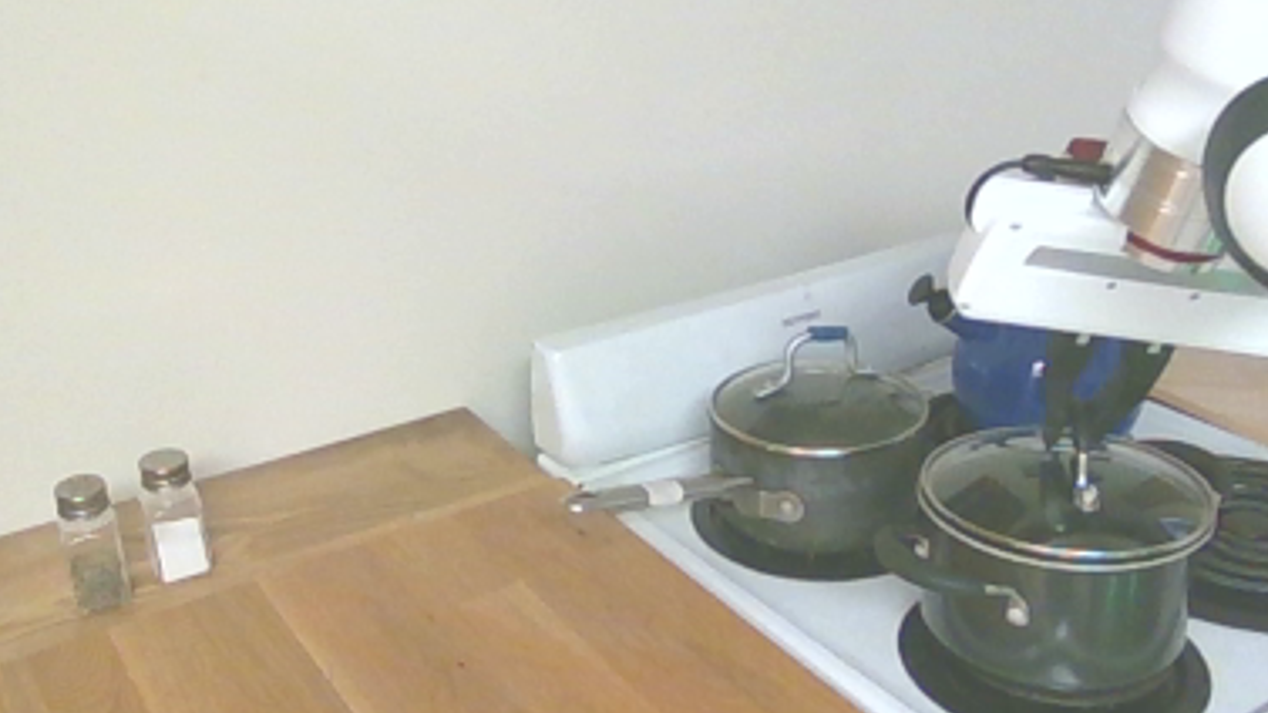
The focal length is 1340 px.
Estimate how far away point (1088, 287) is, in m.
0.705
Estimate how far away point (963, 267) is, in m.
0.707
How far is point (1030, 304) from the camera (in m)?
0.716
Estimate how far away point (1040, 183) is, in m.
0.684
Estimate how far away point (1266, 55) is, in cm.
58.5
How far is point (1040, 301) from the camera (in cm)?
71.4
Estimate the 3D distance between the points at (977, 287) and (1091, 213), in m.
0.068
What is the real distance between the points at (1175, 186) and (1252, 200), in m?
0.122
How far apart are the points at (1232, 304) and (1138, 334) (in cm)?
4.8
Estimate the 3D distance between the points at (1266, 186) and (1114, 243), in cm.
17.2
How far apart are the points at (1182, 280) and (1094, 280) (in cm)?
4.4
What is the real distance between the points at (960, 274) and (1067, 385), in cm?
10.6
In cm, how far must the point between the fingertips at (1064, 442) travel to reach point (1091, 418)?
3.3
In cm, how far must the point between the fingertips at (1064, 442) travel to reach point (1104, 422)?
3.4
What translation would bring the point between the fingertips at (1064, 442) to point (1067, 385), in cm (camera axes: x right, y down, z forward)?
-1.4, -3.4, -4.3
